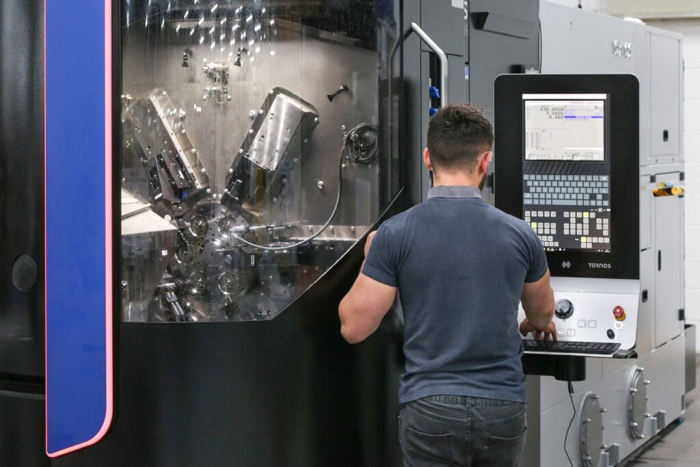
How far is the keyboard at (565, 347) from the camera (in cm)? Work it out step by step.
Endpoints: (523, 345), (618, 348)
Physical span ≈ 26.7 cm
Span in pixels = √((618 - 523)² + (348 - 345)²) = 95 px
Focal length ≈ 1730 px
Depth = focal length × physical span / span in pixels = 1730 × 26.7 / 95 = 486.2 cm
